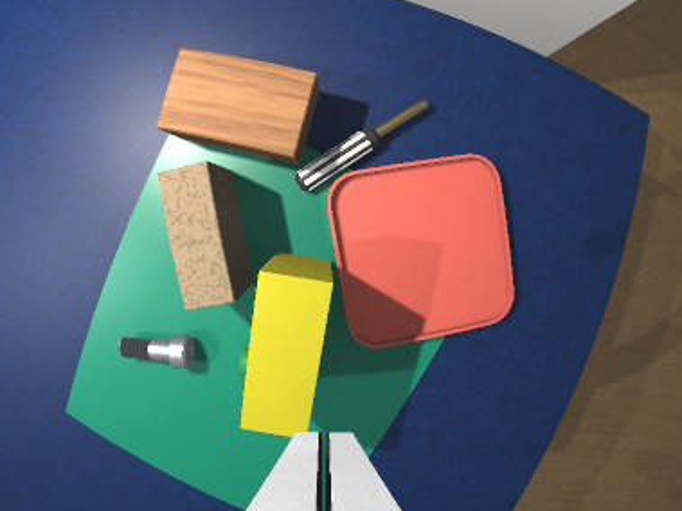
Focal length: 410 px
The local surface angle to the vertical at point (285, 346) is 90 degrees.
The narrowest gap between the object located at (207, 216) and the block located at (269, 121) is 1.7 centimeters.
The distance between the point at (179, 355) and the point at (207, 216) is 13.5 centimeters.
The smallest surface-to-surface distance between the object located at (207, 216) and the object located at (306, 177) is 5.2 centimeters.
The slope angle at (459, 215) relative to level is 0 degrees.
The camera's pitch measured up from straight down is 7 degrees.
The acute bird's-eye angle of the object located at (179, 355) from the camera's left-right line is 1 degree.
